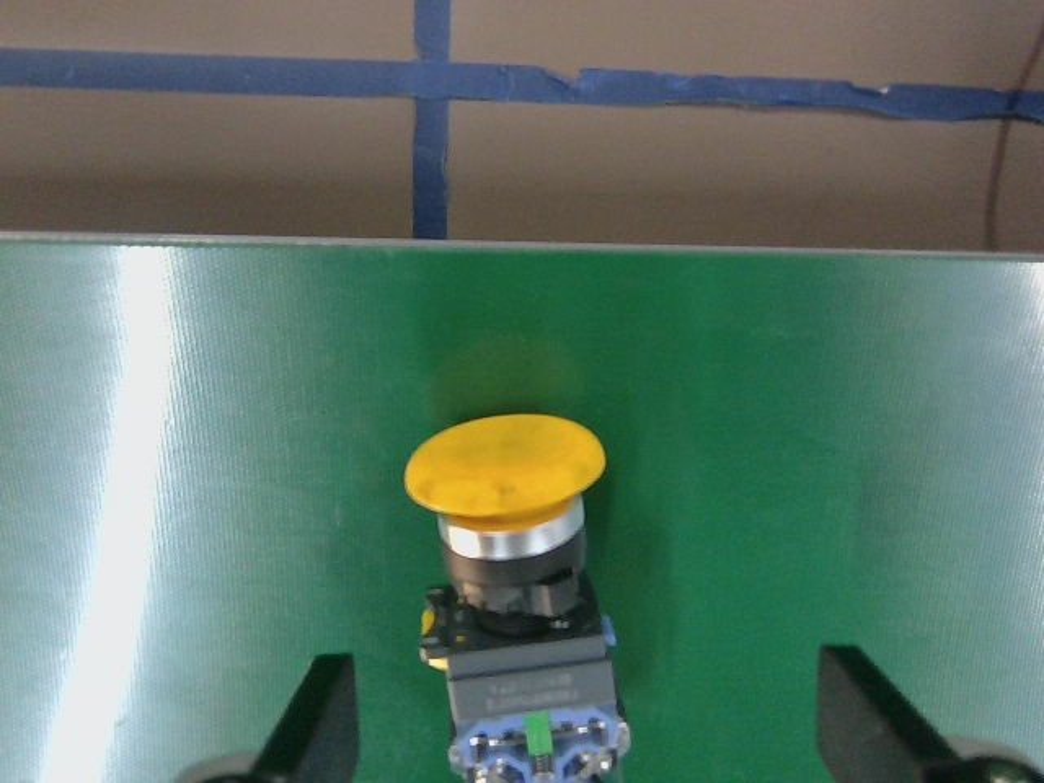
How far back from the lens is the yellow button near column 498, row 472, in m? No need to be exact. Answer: It's about 0.15 m away.
